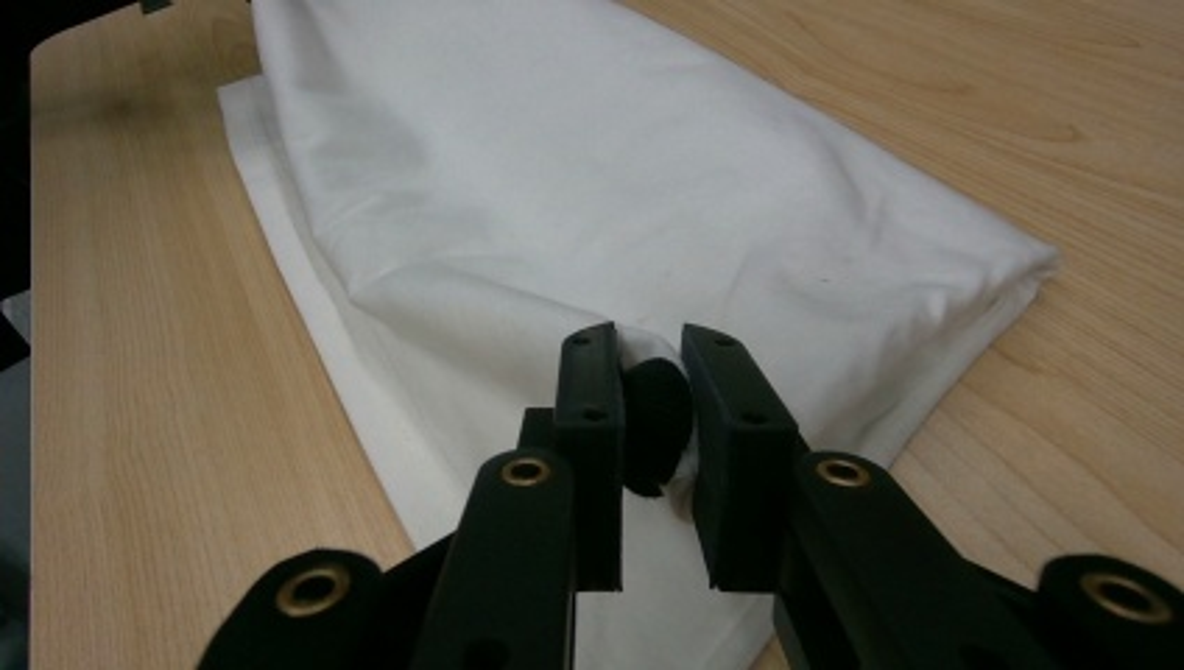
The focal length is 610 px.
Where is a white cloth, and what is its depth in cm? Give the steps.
Location: (529, 174)
Edges: (288, 281), (918, 171)
Span in pixels = √((918 − 288)² + (281 − 171)²) = 640 px
Real span ≈ 22.5 cm
Depth = focal length × real span / span in pixels = 610 × 22.5 / 640 = 21.4 cm
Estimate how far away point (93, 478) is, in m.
0.19
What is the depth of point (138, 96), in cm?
35.2
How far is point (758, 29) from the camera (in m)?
0.28
